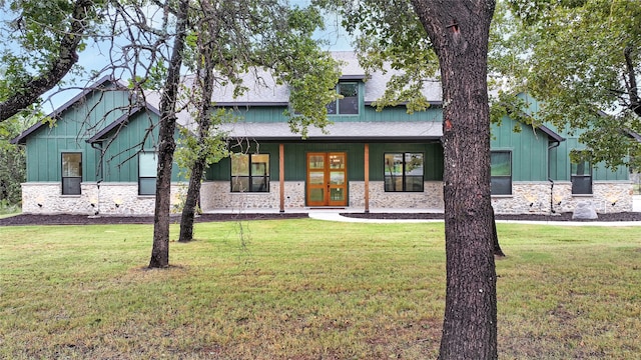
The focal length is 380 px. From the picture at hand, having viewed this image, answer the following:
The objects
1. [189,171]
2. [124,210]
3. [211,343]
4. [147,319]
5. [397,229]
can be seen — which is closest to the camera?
[211,343]

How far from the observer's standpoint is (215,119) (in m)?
6.74

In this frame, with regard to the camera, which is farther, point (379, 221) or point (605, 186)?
point (605, 186)

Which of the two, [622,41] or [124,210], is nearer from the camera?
[622,41]

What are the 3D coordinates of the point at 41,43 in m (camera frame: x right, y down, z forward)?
(-3.37, -1.65, 4.63)

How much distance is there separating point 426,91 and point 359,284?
13.8m

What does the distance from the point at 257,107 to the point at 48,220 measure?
9181 millimetres

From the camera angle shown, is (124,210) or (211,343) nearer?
(211,343)

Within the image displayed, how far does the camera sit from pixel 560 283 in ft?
18.1

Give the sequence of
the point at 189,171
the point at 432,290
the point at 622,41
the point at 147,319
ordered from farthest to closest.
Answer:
the point at 189,171
the point at 622,41
the point at 432,290
the point at 147,319

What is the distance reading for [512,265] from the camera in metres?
6.64

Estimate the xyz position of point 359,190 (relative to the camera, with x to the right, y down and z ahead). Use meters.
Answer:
(1.71, 0.47, 17.02)

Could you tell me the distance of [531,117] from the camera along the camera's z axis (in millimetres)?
7895

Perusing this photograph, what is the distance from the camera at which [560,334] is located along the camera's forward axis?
3740mm

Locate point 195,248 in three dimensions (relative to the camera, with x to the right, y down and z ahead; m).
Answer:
(-2.72, 1.50, 8.36)

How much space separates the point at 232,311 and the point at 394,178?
1336cm

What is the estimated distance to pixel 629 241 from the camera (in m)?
9.34

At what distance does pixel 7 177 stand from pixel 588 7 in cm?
3127

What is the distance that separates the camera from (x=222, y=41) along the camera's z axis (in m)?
6.36

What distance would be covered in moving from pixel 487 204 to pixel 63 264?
743cm

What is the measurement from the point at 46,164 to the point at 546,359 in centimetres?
1858

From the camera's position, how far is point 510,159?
614 inches

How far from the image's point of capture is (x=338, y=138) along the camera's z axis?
50.3 feet
